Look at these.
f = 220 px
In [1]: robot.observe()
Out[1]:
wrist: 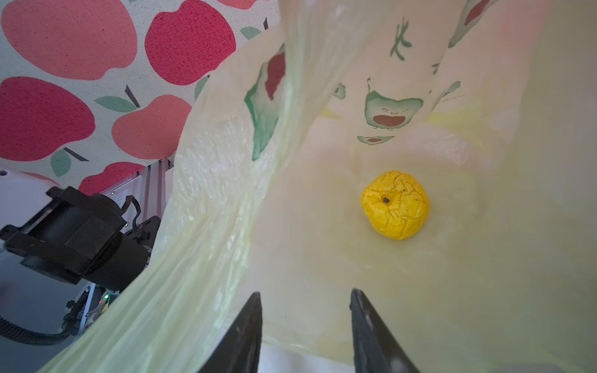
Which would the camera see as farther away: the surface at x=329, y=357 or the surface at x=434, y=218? The surface at x=434, y=218.
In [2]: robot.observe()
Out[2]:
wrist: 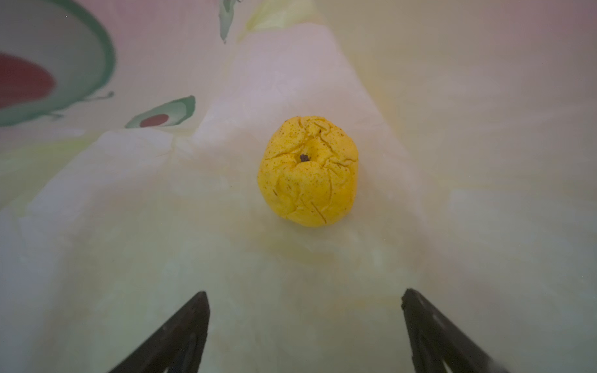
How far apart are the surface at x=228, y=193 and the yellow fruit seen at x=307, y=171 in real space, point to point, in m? Around 0.096 metres.
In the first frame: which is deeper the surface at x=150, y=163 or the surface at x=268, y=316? The surface at x=150, y=163.
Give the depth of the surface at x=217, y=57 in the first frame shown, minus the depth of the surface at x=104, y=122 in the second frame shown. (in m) 0.240 metres.
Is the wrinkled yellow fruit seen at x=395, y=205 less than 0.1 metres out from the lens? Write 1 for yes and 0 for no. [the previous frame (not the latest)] 0
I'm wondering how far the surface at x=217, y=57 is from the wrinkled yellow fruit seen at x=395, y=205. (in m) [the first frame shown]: Around 0.502 metres.
